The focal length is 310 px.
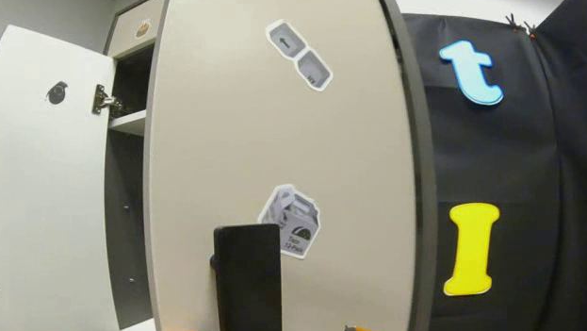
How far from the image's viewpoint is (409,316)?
26.6 centimetres

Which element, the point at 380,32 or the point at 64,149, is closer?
the point at 380,32

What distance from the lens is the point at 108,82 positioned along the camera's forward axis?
49.0 centimetres

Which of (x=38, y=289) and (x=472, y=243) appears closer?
(x=38, y=289)

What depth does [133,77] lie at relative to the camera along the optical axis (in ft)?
1.844

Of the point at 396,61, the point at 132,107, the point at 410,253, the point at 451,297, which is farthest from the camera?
the point at 451,297

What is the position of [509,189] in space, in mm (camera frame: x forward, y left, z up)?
(685, -612, -51)

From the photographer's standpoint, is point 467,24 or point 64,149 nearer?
point 64,149

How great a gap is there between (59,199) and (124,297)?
24.9cm

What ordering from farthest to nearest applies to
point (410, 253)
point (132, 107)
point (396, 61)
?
point (132, 107)
point (396, 61)
point (410, 253)

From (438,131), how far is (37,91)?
3.052 feet

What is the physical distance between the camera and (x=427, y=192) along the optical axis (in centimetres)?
28.2

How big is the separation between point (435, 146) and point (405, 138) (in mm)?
569

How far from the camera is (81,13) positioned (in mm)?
1458

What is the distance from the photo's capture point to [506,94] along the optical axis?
0.727 meters

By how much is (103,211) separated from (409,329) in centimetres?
51.4

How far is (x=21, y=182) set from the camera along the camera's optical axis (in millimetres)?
299

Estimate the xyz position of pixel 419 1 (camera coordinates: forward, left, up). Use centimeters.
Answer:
(97.7, -52.6, 77.9)

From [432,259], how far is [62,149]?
1.800 ft

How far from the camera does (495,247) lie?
0.670 m

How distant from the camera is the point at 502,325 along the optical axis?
1.975 ft

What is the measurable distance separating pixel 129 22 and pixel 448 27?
982mm

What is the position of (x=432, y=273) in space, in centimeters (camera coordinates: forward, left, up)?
(26.9, -14.7, -12.2)
